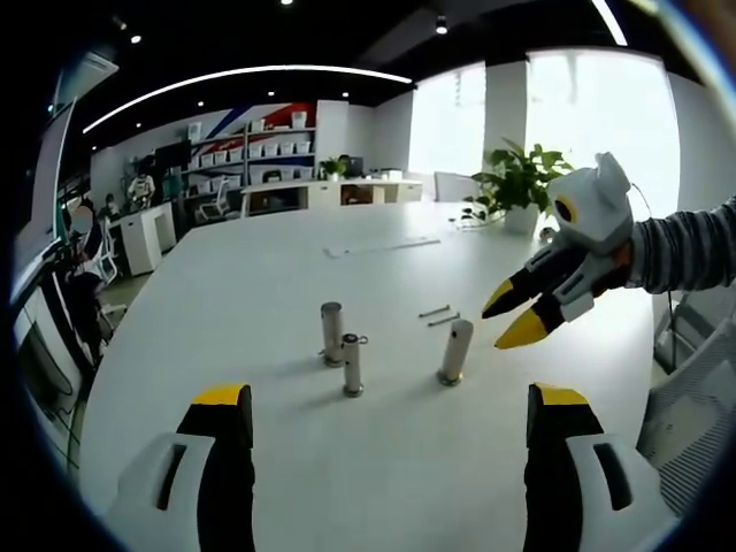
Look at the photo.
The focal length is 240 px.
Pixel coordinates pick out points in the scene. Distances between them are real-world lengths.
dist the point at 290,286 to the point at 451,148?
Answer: 378.5 cm
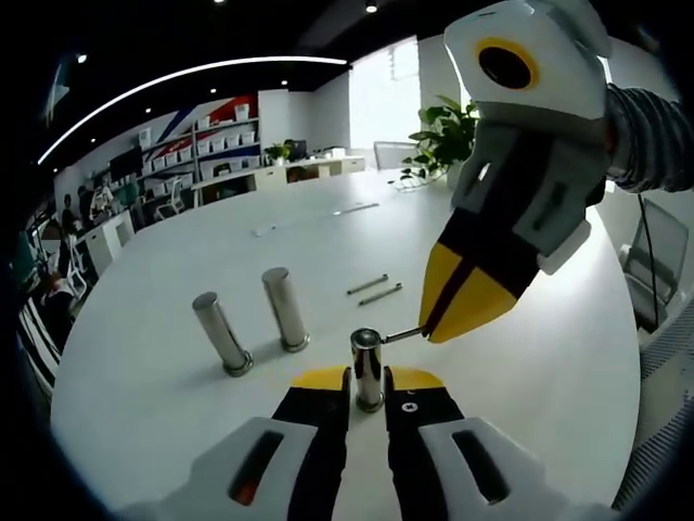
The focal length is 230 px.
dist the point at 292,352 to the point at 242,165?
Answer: 525.4 cm
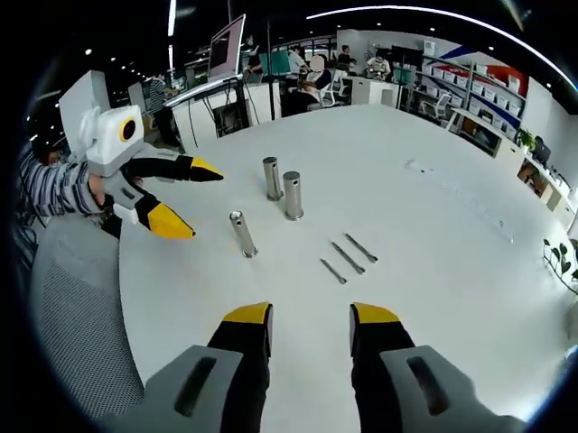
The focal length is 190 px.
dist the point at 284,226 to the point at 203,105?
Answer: 194.7 cm
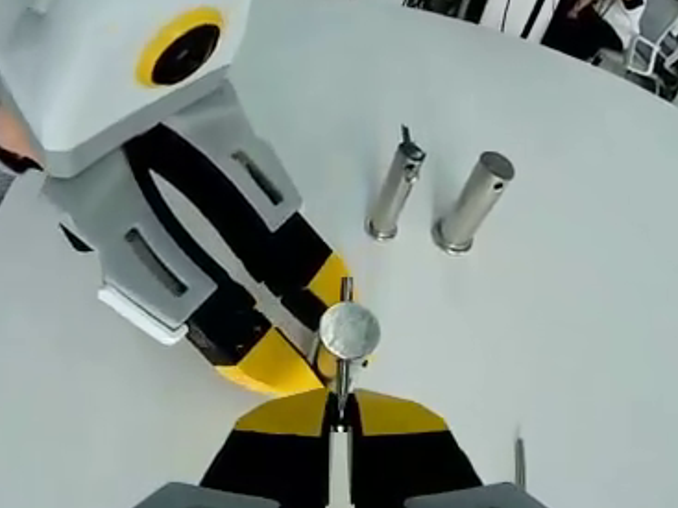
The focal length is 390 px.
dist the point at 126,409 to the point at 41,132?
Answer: 12.7 cm
